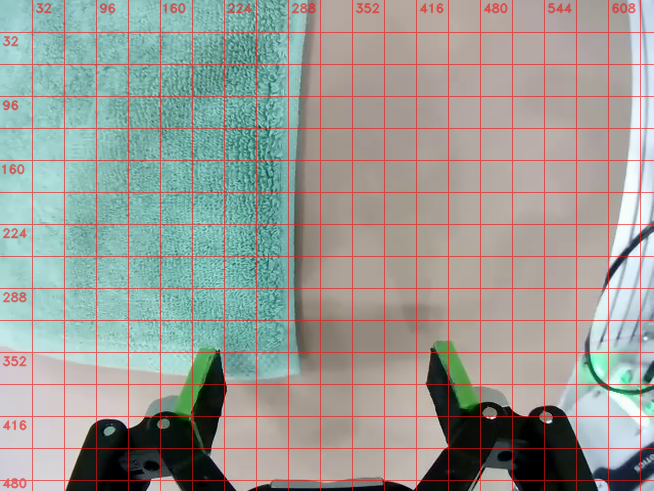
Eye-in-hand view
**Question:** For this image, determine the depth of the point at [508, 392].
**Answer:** Around 16.9cm

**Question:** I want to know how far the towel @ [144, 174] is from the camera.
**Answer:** Around 13.1cm

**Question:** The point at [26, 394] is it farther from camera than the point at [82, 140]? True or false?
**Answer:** True

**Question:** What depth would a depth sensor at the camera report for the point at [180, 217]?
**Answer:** Around 13.7cm

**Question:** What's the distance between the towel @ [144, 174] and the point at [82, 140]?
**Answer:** Around 3.4cm

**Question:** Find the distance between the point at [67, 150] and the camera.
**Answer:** Around 12.7cm

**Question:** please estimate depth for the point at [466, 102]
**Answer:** Around 12.4cm

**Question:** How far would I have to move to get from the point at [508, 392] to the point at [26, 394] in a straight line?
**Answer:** Around 29.7cm

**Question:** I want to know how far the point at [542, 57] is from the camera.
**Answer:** Around 11.6cm

